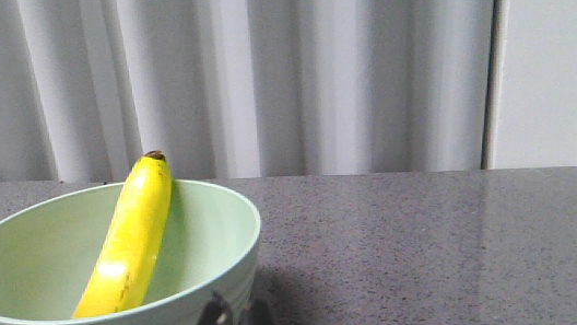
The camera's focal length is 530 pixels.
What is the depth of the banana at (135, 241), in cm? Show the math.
True size ~ 4.1 cm
Opposite edges: (108, 231), (159, 251)
Size in the image = sqrt((159 - 108)**2 + (251 - 231)**2) = 55 px
Distance = focal length * true size / size in the image = 530 * 4.1 / 55 = 39.5 cm
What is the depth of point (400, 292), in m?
0.43
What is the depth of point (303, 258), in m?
0.50
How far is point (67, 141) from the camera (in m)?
0.76
